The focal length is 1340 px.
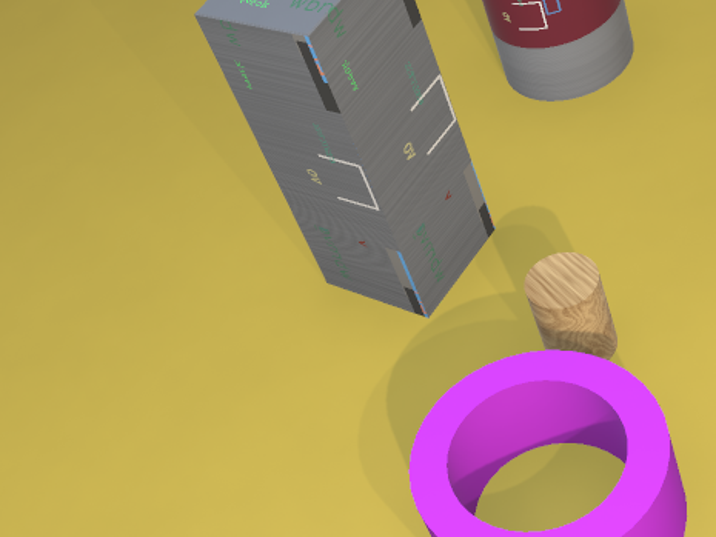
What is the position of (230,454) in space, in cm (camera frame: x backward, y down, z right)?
(-68.4, 9.5, -6.5)

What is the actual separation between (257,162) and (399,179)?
0.20m

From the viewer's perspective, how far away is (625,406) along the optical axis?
22.51 inches

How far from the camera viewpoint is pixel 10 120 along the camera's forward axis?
3.145 ft

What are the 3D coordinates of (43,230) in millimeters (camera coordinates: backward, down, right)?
(-859, -25, -203)

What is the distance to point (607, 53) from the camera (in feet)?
2.53

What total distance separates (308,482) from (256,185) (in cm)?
23.0

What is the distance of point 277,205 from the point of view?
803mm

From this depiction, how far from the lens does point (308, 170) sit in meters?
0.66

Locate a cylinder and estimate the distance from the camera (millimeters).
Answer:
(570, 305), 618 millimeters

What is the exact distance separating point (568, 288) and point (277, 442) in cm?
16.7

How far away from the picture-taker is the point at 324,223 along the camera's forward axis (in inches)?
27.29

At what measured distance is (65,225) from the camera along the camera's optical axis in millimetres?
855

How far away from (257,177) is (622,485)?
0.35 metres

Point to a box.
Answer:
(351, 113)

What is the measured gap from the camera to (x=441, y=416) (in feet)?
1.96
